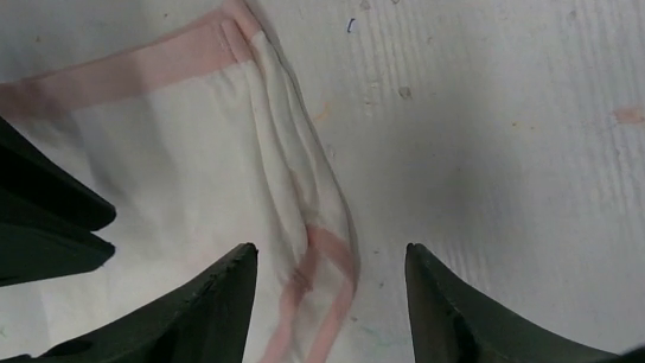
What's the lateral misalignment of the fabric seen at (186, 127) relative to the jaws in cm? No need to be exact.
left 6
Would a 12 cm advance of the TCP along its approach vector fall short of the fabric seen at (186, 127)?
no
